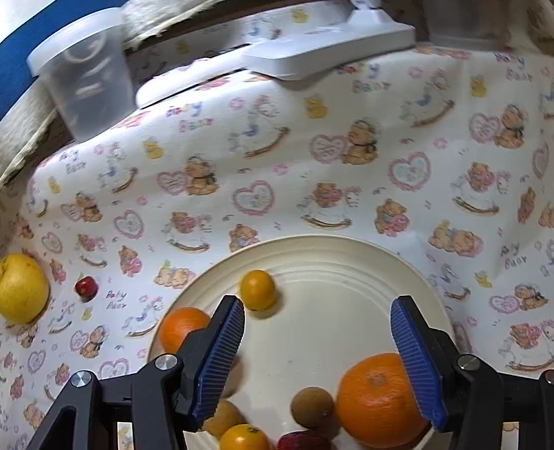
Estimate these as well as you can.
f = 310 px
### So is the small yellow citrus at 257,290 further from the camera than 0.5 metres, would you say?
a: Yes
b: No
b: No

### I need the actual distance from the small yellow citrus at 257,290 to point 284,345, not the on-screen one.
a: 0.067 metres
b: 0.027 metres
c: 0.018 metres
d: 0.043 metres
d: 0.043 metres

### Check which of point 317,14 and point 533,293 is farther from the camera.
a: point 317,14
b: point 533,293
a: point 317,14

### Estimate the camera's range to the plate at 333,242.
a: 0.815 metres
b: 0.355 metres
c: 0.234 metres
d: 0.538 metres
c: 0.234 metres

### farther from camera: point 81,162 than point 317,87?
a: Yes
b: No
a: Yes

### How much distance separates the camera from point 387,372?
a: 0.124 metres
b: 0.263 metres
a: 0.124 metres

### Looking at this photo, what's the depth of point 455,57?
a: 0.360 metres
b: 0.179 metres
b: 0.179 metres

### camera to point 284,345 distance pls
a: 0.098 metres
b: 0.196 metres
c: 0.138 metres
b: 0.196 metres

